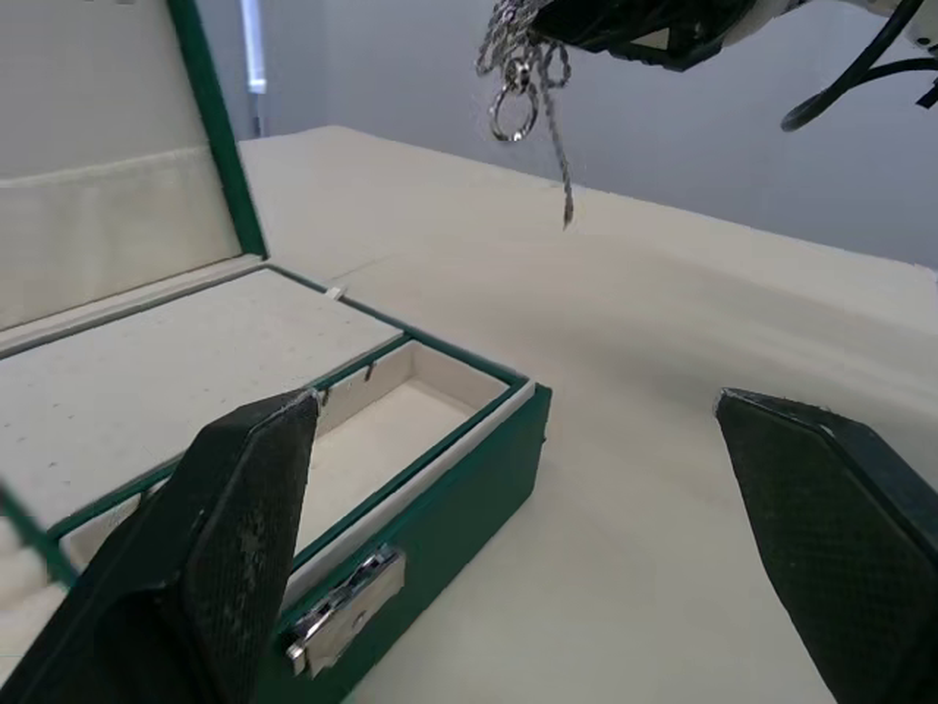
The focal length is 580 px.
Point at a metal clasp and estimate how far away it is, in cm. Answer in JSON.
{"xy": [324, 634], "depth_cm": 13.6}
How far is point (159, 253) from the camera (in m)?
0.273
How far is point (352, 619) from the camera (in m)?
0.144
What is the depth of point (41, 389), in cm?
19.5
